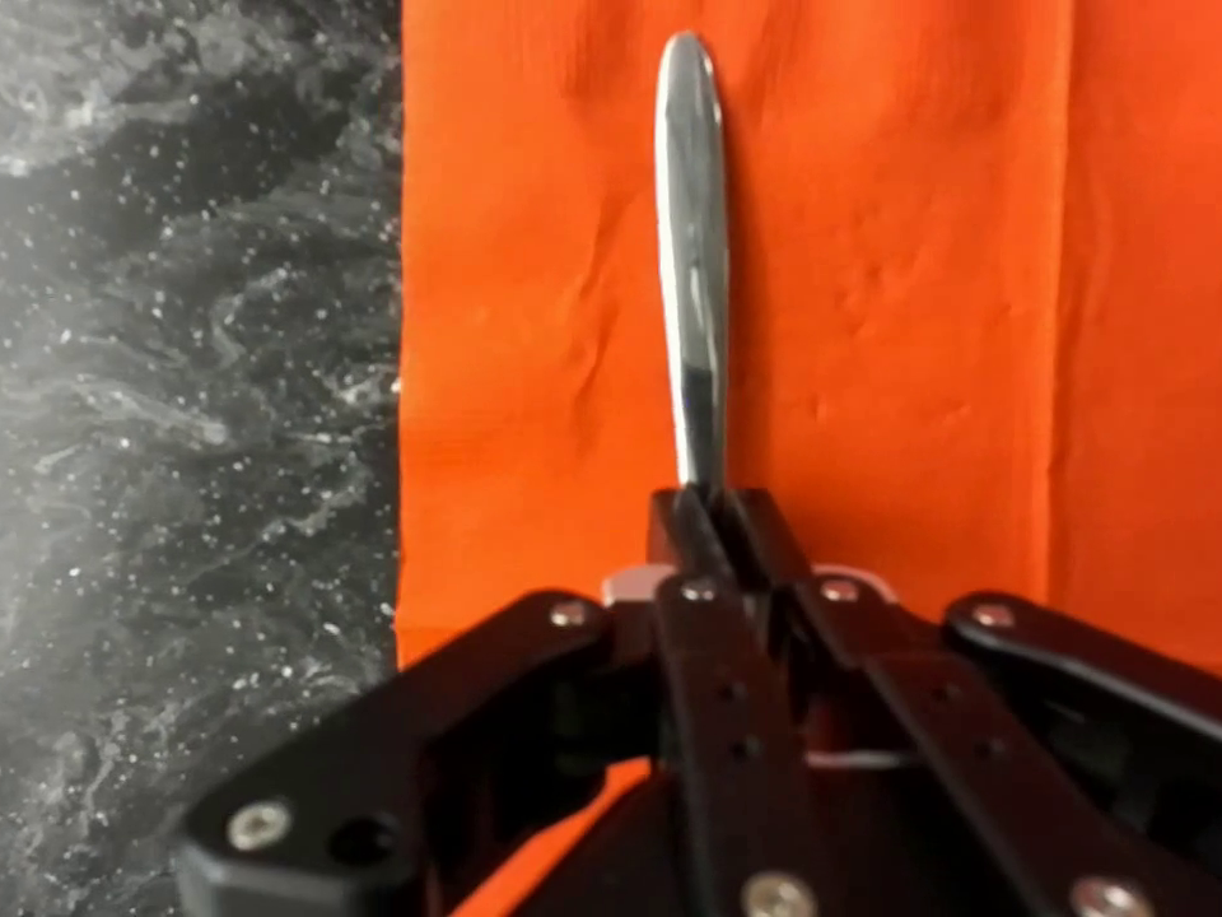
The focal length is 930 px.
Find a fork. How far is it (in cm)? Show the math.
Position in the image: (694, 242)
Edges: (660, 263), (730, 260)
Size in the image = sqrt((730 - 660)**2 + (263 - 260)**2) = 70 px
Physical size ~ 1.3 cm
Depth = focal length * physical size / size in the image = 930 * 1.3 / 70 = 17.3 cm
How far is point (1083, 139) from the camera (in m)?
0.171
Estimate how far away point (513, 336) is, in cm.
17.8
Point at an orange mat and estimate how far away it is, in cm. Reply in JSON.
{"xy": [900, 317], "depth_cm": 17.4}
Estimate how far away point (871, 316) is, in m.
0.175
